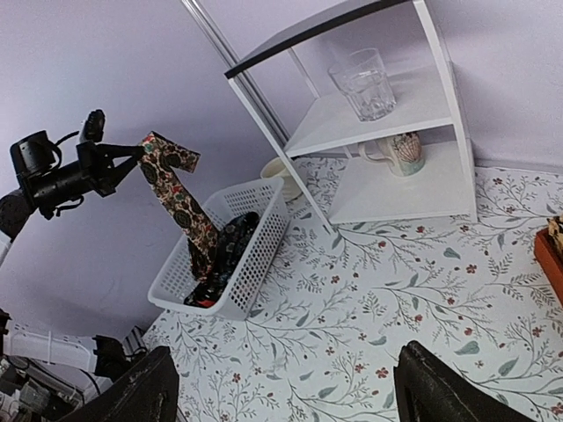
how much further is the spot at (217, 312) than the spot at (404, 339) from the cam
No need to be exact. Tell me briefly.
The spot at (217, 312) is farther by 102mm.
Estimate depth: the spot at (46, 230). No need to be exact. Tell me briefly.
Its depth is about 558mm.
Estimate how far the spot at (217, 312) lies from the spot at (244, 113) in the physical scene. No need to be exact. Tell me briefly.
I'd say 610mm.
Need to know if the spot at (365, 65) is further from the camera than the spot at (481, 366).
yes
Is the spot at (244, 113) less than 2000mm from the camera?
yes
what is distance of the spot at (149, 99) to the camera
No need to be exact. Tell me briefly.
Depth: 685mm.
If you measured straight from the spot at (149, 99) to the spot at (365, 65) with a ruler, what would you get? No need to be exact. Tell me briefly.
That's roughly 563mm.
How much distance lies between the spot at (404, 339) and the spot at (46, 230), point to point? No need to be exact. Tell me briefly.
Roughly 768mm in a straight line.
